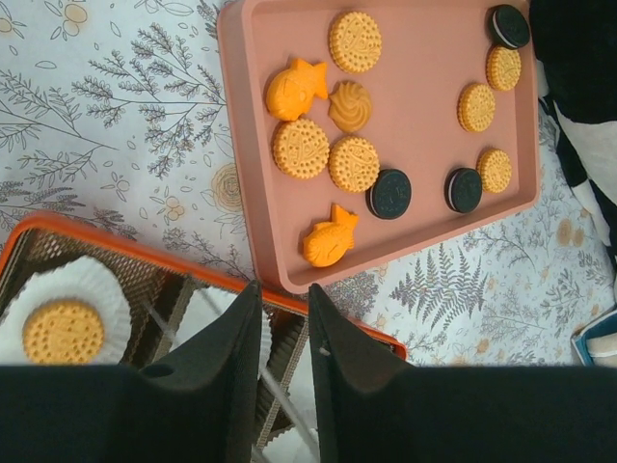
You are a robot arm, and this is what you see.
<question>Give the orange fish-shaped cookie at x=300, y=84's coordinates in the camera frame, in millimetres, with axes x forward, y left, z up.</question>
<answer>[314, -6, 115]</answer>
